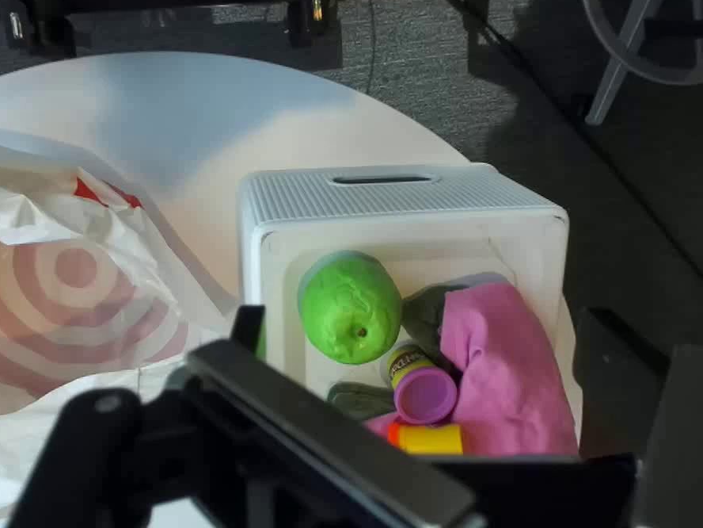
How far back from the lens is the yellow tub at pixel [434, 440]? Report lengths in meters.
about 0.45 meters
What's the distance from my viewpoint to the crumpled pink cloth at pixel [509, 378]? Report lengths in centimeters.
about 44 centimeters
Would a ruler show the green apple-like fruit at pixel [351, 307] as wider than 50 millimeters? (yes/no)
yes
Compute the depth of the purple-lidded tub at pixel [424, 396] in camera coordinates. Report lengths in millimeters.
about 462 millimeters
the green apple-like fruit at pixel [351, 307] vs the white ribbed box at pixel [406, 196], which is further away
the white ribbed box
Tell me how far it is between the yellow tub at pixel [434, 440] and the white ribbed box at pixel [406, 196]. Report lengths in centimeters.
about 20 centimeters
